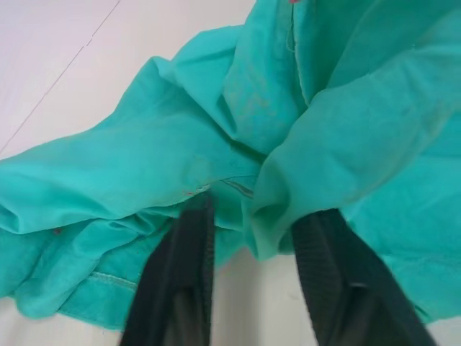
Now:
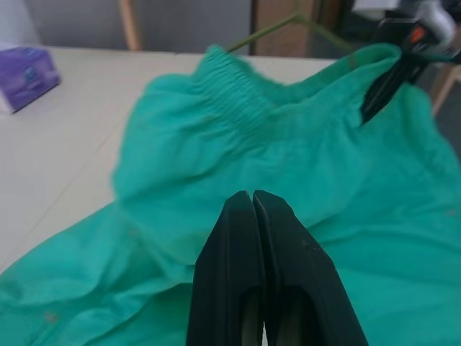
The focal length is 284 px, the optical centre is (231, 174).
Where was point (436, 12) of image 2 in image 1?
out of view
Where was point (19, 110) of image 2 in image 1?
out of view
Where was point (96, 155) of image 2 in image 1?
[109, 15]
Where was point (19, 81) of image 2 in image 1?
out of view
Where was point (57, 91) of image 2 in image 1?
out of view
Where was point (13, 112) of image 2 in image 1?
out of view
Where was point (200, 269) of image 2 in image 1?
on the gripper
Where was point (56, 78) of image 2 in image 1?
out of view
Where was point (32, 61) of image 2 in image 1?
out of view
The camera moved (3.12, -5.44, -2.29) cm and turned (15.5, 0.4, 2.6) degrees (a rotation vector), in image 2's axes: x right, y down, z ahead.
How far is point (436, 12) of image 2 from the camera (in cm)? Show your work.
Same point in image 1: out of view, so can't triangulate
Estimated depth: about 21.9 cm
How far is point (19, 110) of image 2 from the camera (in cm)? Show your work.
Same point in image 1: out of view, so can't triangulate
Estimated depth: about 44.5 cm
